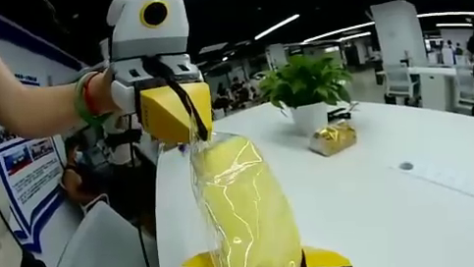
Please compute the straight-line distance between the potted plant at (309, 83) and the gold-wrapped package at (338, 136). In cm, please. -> About 23.6 centimetres
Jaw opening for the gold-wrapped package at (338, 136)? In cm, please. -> About 8.8 centimetres
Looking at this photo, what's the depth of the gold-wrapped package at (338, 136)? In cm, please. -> About 60.4 centimetres
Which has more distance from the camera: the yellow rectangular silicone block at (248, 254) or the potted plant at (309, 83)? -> The potted plant
